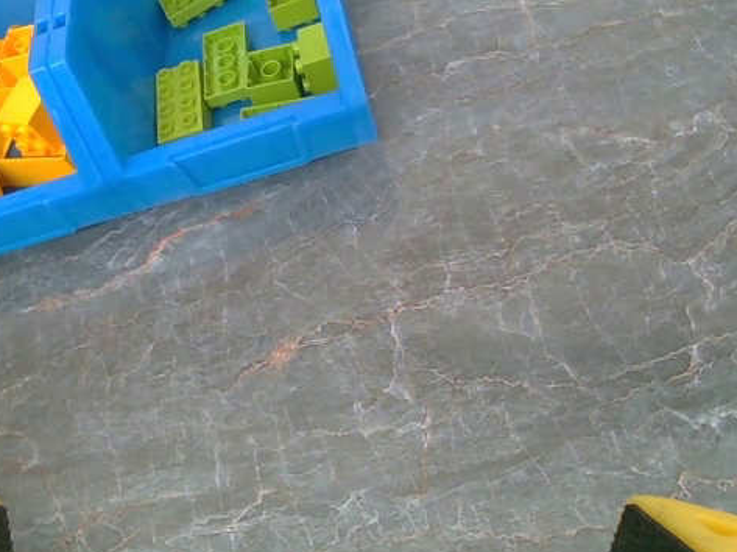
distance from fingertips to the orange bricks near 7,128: 0.40 meters
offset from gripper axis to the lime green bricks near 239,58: left 0.05 meters; up 0.04 meters
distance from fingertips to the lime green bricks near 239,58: 0.38 meters
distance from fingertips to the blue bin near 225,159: 0.27 meters
